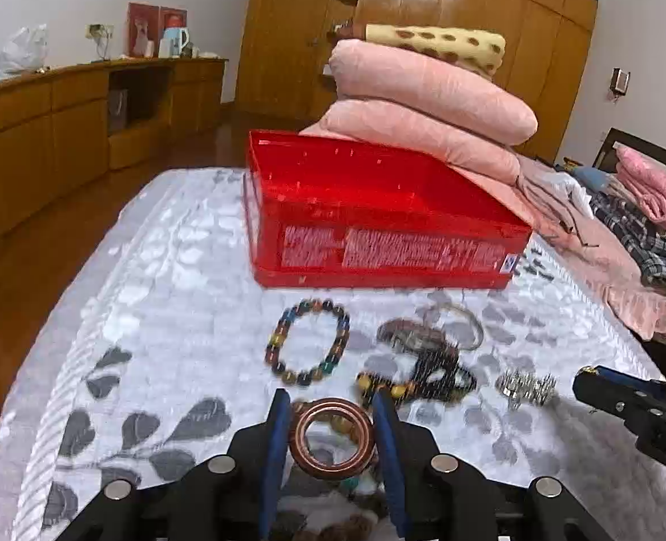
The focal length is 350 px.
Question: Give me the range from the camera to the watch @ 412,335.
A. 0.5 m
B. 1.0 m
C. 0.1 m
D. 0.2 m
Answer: D

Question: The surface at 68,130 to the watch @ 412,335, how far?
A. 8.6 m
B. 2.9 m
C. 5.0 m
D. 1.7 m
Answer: D

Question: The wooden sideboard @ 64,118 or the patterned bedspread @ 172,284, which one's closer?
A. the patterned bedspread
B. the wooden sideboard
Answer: A

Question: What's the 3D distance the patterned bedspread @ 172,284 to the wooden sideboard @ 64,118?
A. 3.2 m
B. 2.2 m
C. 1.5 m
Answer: C

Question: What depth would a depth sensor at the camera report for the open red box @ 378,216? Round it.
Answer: 0.2 m

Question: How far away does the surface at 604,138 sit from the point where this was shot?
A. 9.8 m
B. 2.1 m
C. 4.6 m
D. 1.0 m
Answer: B

